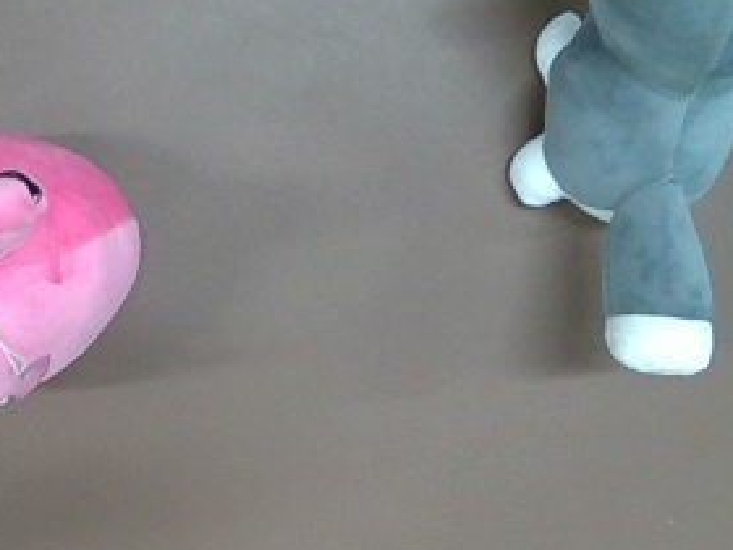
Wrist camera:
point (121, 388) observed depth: 608 mm
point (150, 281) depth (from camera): 603 mm
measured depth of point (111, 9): 580 mm
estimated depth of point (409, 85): 616 mm
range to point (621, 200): 569 mm
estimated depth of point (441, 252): 631 mm
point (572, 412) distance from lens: 658 mm
